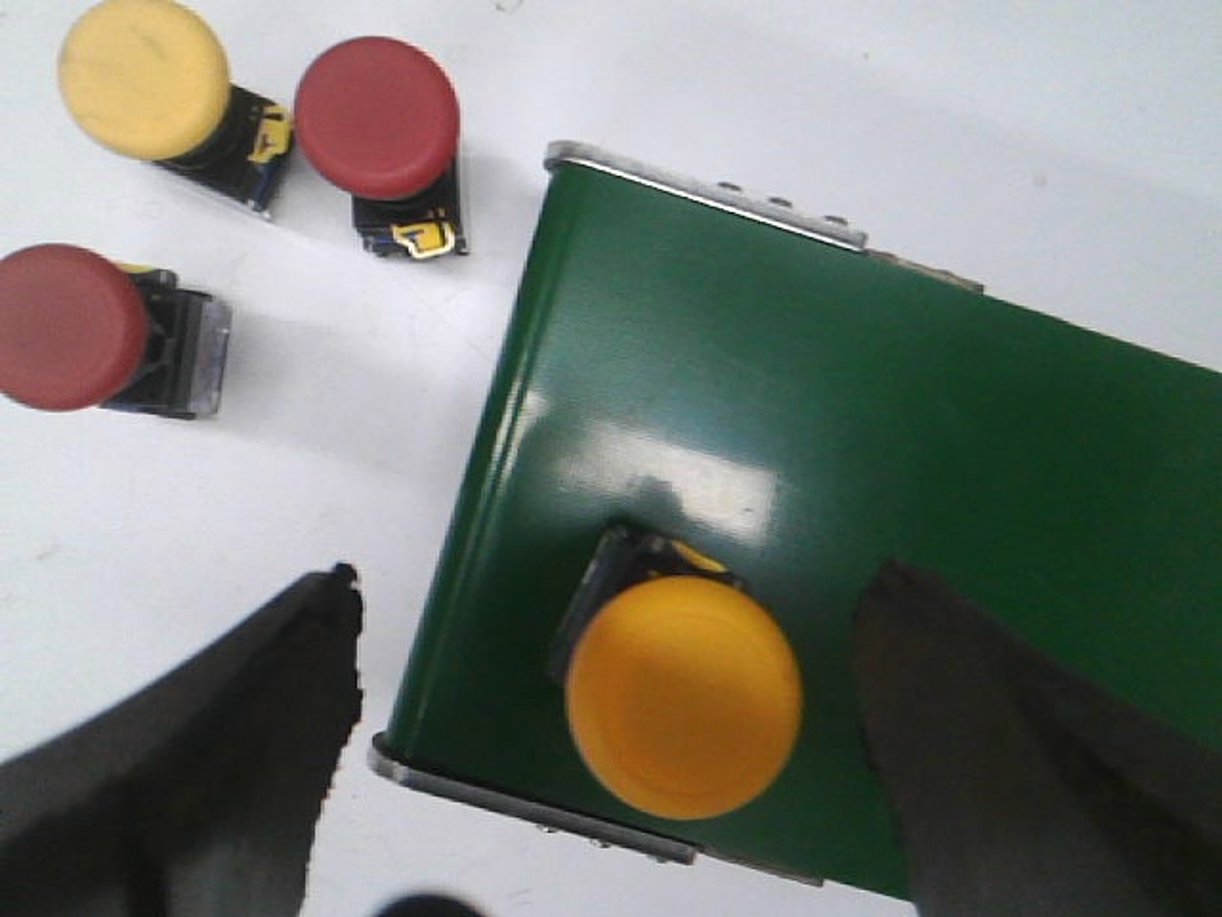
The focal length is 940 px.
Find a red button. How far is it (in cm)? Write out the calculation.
Pixel: (73, 319)
Endpoints: (74, 247), (74, 407)
Size in the image = 407 - 247 = 160 px
Physical size ≈ 3.7 cm
Depth = focal length * physical size / size in the image = 940 * 3.7 / 160 = 21.7 cm
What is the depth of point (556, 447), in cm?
22.8
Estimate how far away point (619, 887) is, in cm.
30.0
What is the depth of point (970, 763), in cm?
8.8
